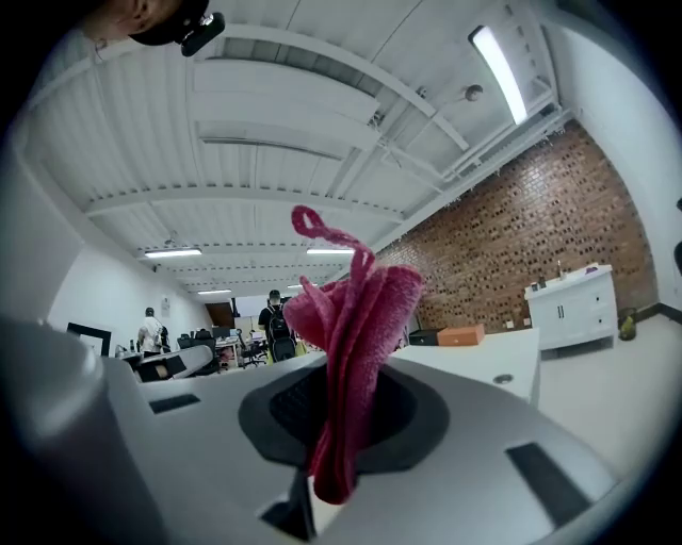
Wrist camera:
Which is nearer to us in this shot, point <239, 271> or point <324, 197>?
Point <324, 197>.

Less than 100 centimeters between the lens and point <439, 264>? Answer yes or no.
No.

From point <295, 261>, how far is point <422, 306>?
363 centimeters.

How far away does point <295, 261> sit from the point where this was shot?
472 centimeters.

Which has the larger depth value, point <475, 302> or point <448, 313>?
Point <448, 313>.

Say the depth of point <422, 306>.
287 centimeters.

